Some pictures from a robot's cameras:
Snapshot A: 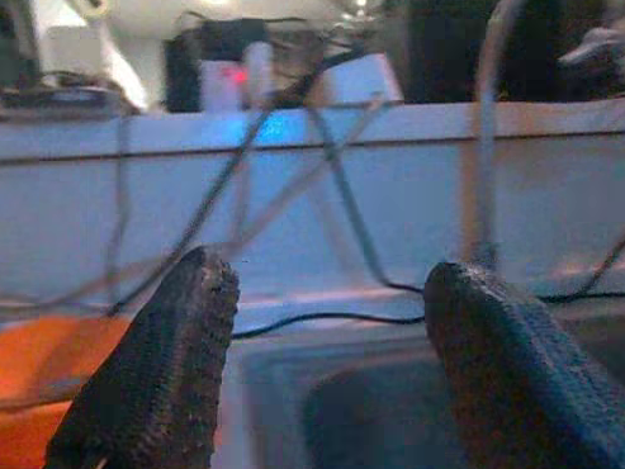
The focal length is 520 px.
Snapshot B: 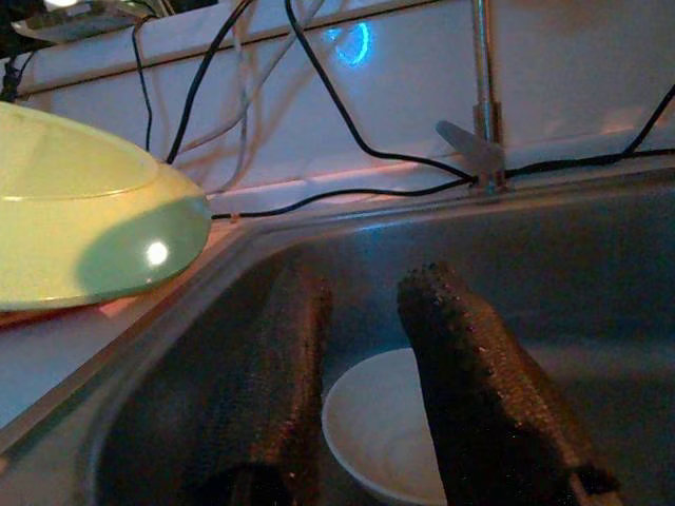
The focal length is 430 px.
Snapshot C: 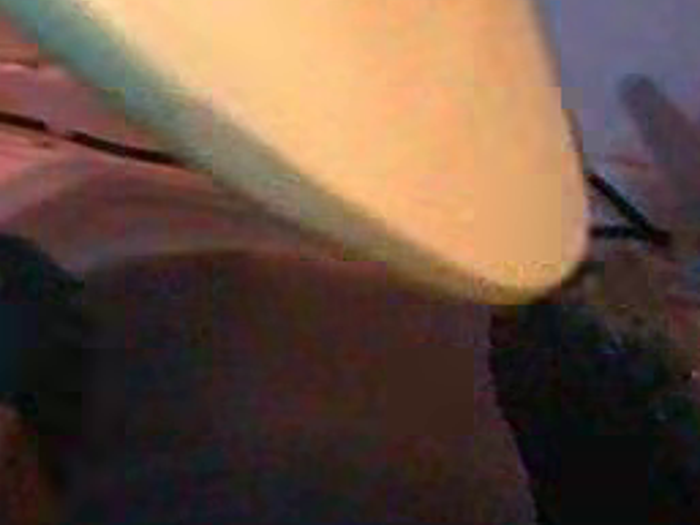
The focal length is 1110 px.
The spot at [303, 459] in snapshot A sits 317 mm from the camera.
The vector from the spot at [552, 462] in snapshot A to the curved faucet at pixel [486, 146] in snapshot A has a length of 494 mm.
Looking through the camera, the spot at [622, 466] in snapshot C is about 79 mm away.
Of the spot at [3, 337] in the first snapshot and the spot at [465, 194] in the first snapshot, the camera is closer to the spot at [3, 337] in the first snapshot.
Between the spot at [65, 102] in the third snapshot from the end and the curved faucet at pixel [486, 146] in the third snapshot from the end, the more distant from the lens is the curved faucet at pixel [486, 146] in the third snapshot from the end.
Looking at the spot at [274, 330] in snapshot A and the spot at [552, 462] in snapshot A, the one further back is the spot at [274, 330] in snapshot A.
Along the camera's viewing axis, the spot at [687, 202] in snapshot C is 445 mm out.
